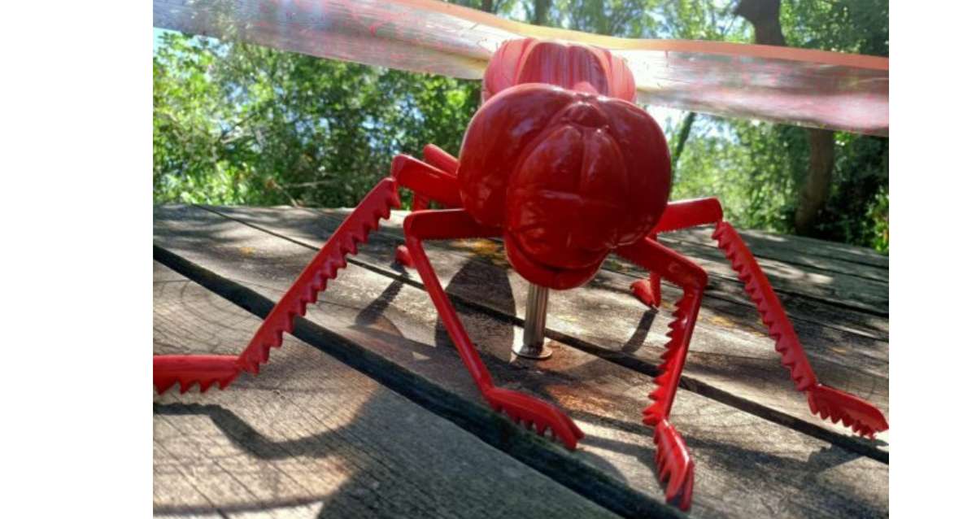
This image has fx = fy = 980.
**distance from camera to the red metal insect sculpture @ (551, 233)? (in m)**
0.737 metres

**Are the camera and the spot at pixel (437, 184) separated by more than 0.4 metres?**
yes

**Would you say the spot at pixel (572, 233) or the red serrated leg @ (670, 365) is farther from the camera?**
the red serrated leg @ (670, 365)

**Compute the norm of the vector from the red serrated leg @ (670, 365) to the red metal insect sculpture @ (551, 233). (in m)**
0.205 metres

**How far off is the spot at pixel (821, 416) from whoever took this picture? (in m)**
0.870 metres

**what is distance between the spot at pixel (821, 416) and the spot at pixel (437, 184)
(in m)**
0.412 metres

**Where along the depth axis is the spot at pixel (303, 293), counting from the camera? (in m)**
0.848 metres

